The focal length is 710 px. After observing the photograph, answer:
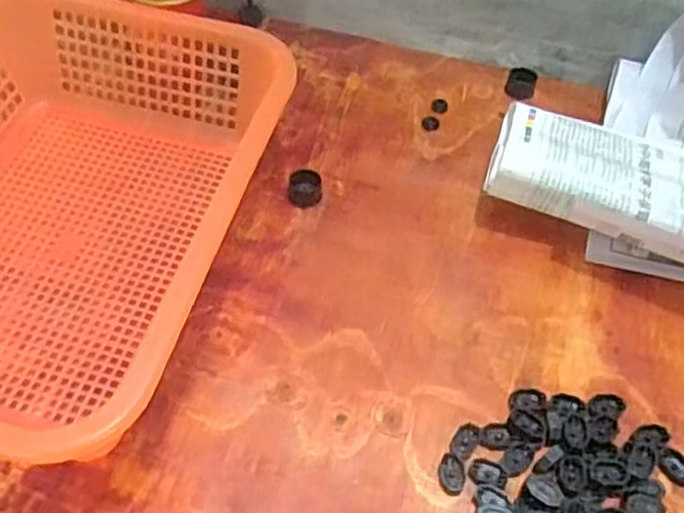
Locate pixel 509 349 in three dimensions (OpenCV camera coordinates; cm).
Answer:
(10.9, 6.1, 47.0)

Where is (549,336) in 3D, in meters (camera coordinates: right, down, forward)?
(0.137, 0.053, 0.477)

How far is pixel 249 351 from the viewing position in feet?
1.50

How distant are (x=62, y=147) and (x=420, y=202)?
11.21 inches

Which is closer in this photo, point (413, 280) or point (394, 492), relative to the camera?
point (394, 492)

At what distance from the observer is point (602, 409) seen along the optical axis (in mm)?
438

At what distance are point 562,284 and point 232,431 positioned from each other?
0.815 ft

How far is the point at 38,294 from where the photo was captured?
46.9cm

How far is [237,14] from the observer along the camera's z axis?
2.207 ft

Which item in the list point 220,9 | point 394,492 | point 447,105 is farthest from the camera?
point 220,9

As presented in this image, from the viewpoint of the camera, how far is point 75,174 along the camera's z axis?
544mm

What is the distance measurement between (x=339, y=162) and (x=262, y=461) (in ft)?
0.82

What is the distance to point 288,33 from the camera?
2.206ft

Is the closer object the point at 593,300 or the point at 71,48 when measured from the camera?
the point at 593,300

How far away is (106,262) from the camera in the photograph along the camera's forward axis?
0.50 metres

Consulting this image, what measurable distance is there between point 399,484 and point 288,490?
0.209 feet

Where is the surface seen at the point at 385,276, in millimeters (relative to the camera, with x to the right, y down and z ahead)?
(30, 14, 498)

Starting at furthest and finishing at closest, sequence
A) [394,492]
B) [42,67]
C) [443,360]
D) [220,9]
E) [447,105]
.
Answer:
1. [220,9]
2. [447,105]
3. [42,67]
4. [443,360]
5. [394,492]

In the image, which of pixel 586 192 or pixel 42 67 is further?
pixel 42 67

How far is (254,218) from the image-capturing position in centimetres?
52.5

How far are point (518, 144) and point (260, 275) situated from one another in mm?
197

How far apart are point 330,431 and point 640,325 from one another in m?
0.22

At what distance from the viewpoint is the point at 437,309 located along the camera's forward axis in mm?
485
